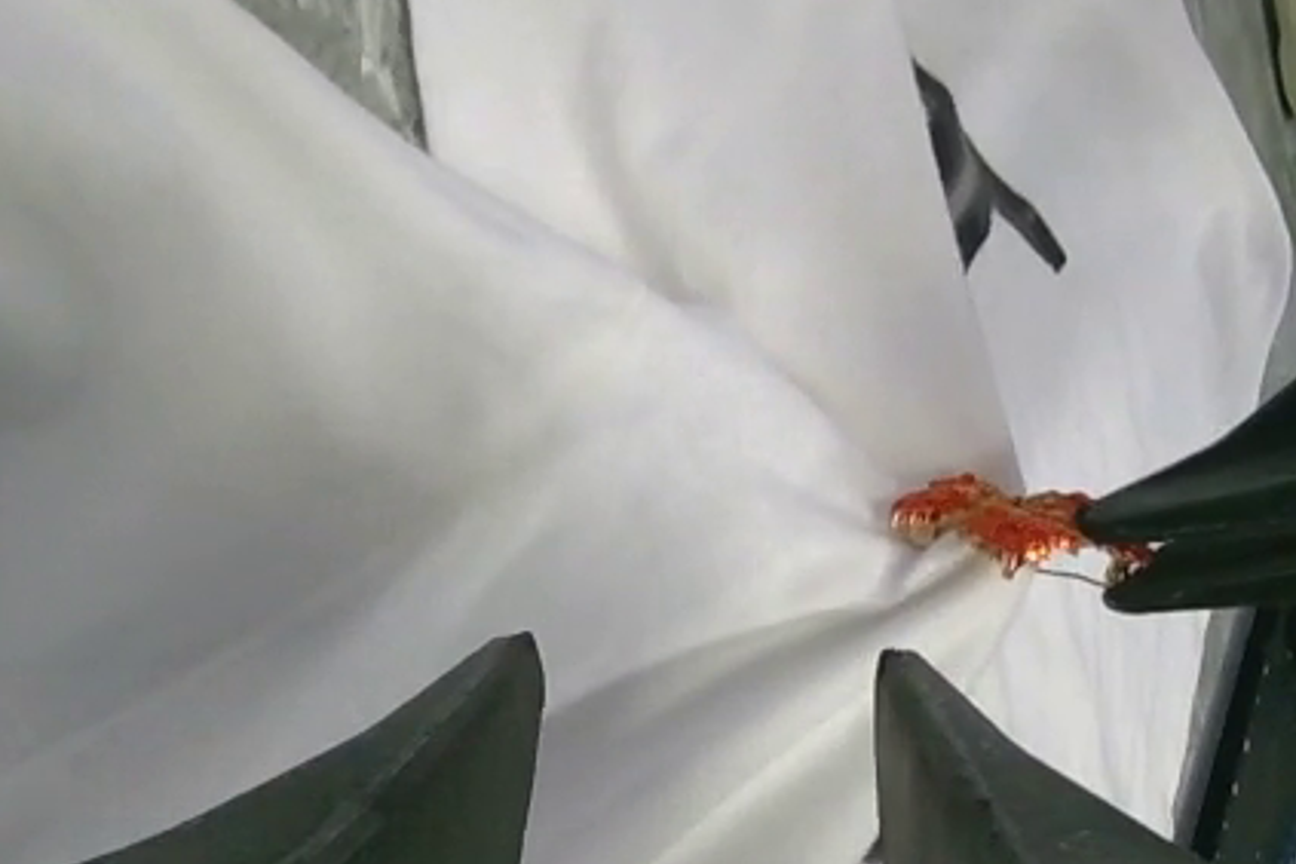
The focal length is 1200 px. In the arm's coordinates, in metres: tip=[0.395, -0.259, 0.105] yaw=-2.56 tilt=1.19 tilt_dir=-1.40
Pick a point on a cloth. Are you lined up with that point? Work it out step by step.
Cloth: at (200, 402)
Going straight down, the gripper lands at: (378, 677)
Error right in the picture ≈ -0.034 m
Error up in the picture ≈ 0.043 m
Picture right, in the arm's axes = (cos(yaw), sin(yaw)) = (cos(-2.56), sin(-2.56)) = (-0.836, -0.549)
Picture up, in the arm's axes = (-sin(yaw), cos(yaw)) = (0.549, -0.836)
Move = error right × picture right + error up × picture up = -0.034 × (-0.836, -0.549) + 0.043 × (0.549, -0.836) = (0.052, -0.017) m
Goal = tip + move = (0.395, -0.259) + (0.052, -0.017) = (0.447, -0.276) m
Distance to move = √(0.052² + (-0.017)²) = 0.055 m
Lined up (within 0.02 m)? 0.055 ≥ 0.02, so no
